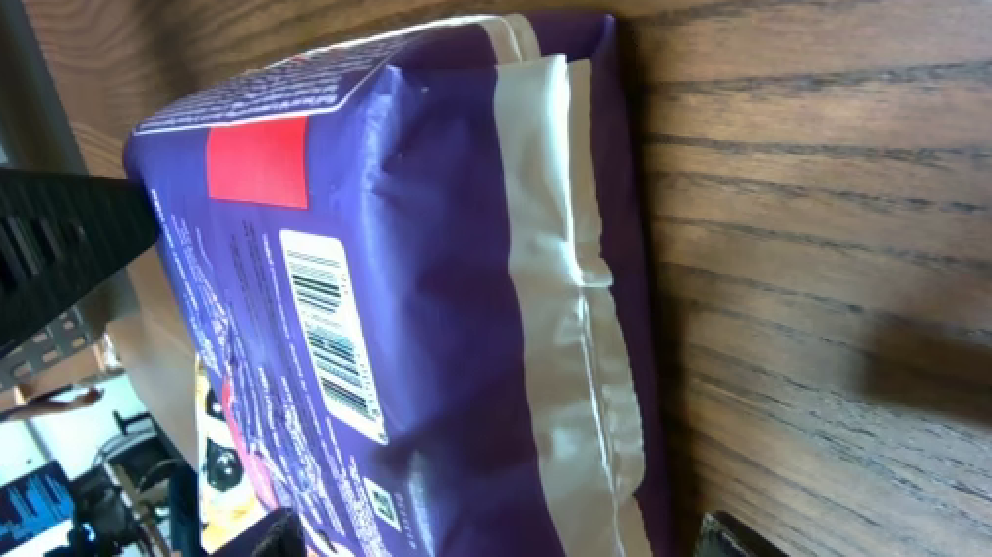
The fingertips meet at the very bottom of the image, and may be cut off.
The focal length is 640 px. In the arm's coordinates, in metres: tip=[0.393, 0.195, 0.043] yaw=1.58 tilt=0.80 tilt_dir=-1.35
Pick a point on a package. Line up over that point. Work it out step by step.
Package: at (424, 371)
Going straight down, the gripper lands at: (570, 482)
Gap right in the image ≈ -0.015 m
Gap up in the image ≈ 0.024 m
Image right, in the arm's axes = (cos(yaw), sin(yaw)) = (cos(1.58), sin(1.58)) = (-0.009, 1.000)
Image up, in the arm's axes = (-sin(yaw), cos(yaw)) = (-1.000, -0.009)
Move = gap right × image right + gap up × image up = -0.015 × (-0.009, 1.000) + 0.024 × (-1.000, -0.009) = (-0.024, -0.015) m
New position = tip + move = (0.393, 0.195) + (-0.024, -0.015) = (0.369, 0.180) m
Distance to move = √((-0.024)² + (-0.015)²) = 0.028 m
Lined up already (within 0.02 m)? 0.028 ≥ 0.02, so no
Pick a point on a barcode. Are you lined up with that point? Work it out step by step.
Barcode: at (325, 327)
Going straight down, the gripper lands at: (570, 482)
Gap right in the image ≈ -0.035 m
Gap up in the image ≈ 0.023 m
Image right, in the arm's axes = (cos(yaw), sin(yaw)) = (cos(1.58), sin(1.58)) = (-0.009, 1.000)
Image up, in the arm's axes = (-sin(yaw), cos(yaw)) = (-1.000, -0.009)
Move = gap right × image right + gap up × image up = -0.035 × (-0.009, 1.000) + 0.023 × (-1.000, -0.009) = (-0.023, -0.035) m
New position = tip + move = (0.393, 0.195) + (-0.023, -0.035) = (0.370, 0.160) m
Distance to move = √((-0.023)² + (-0.035)²) = 0.042 m
Lined up (within 0.02 m)? 0.042 ≥ 0.02, so no
